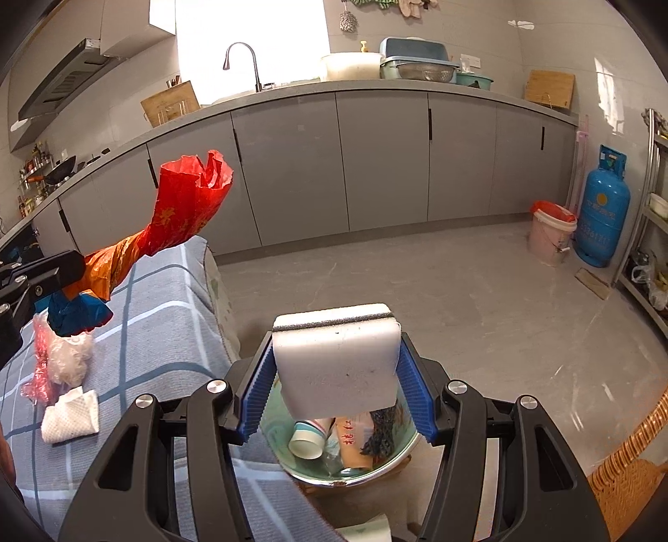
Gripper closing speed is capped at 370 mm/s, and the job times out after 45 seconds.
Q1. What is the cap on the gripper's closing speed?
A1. The gripper's closing speed is capped at 370 mm/s.

Q2. Distance, the pink bucket seen at (551, 234) to the blue checked cloth seen at (158, 334)? Tell me briefly.
A2. 139.4 cm

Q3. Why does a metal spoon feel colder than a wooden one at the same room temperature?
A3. Metal conducts heat away from your hand faster than wood does.

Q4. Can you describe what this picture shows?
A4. A gripper holds a white block with a dark stripe above a basin of discarded items in a kitchen, while another gripper holds a colourful wrapper over a checked cloth.

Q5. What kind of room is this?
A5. It is a kitchen with grey cabinets and a shiny tiled floor.

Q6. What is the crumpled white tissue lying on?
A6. The blue checked cloth

